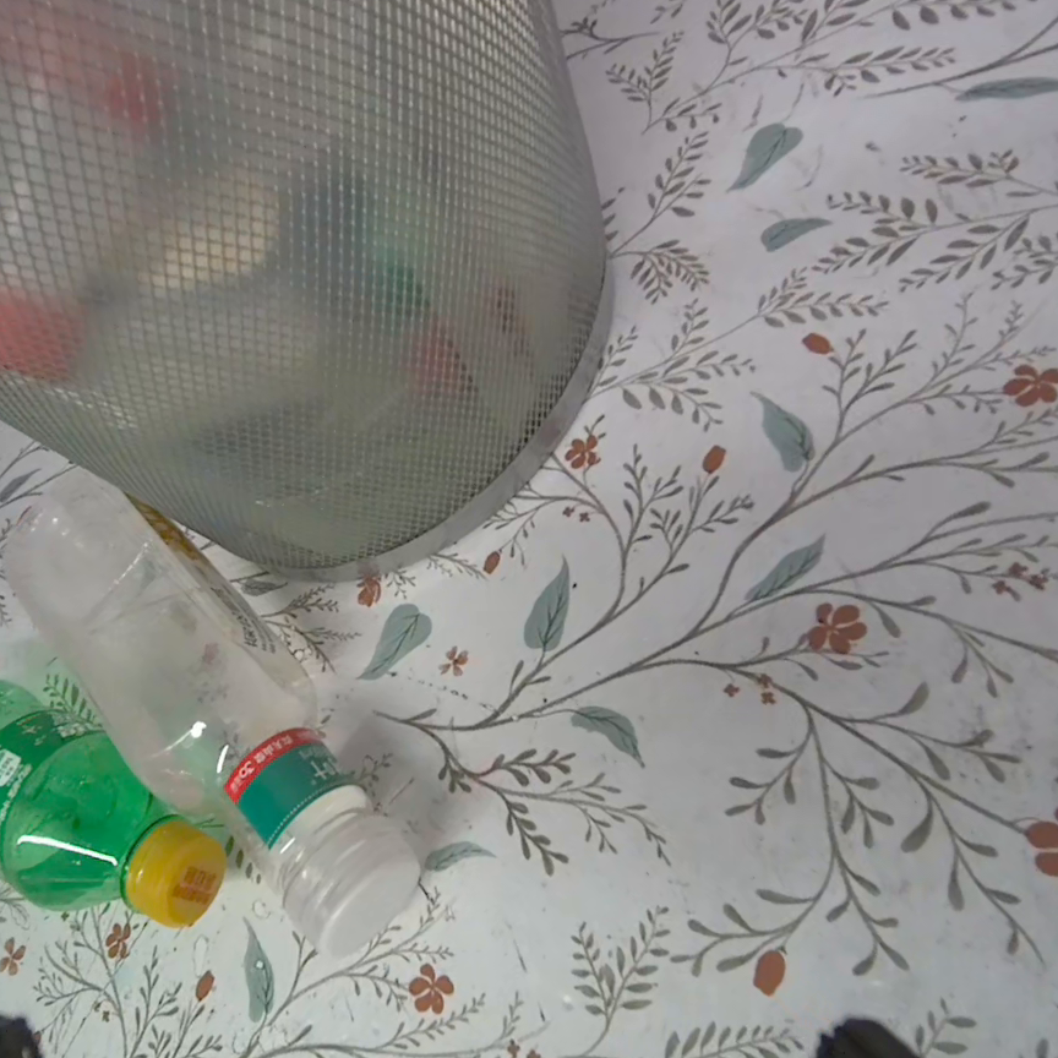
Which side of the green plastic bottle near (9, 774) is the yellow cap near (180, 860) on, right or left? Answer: Right.
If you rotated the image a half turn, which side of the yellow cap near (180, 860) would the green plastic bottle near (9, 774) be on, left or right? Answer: Right.
